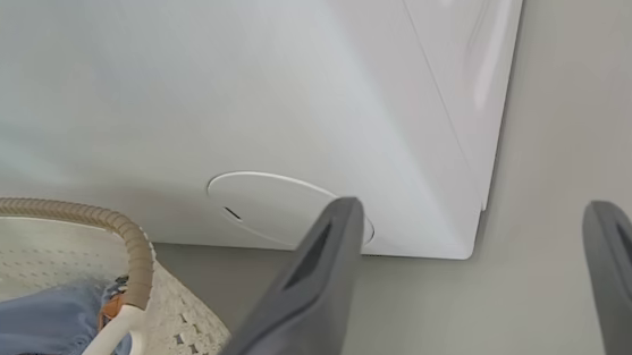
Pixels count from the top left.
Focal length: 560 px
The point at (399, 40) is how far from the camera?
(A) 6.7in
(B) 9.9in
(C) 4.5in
(B) 9.9in
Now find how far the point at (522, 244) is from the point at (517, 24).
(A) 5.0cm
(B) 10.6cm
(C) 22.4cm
(C) 22.4cm
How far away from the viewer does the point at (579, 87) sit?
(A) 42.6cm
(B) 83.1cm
(A) 42.6cm
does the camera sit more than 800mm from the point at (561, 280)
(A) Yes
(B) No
(B) No
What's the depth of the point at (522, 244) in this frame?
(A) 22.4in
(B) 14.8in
(B) 14.8in
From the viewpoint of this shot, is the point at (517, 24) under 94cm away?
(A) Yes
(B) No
(A) Yes
